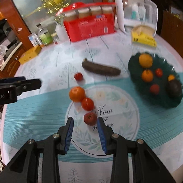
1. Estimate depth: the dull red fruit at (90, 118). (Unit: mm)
188 mm
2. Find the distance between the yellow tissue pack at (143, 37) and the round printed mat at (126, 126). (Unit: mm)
394 mm
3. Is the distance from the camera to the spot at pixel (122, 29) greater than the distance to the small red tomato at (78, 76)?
yep
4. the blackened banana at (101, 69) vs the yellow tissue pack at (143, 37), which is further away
the yellow tissue pack
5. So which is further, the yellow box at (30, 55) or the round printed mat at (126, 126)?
the yellow box
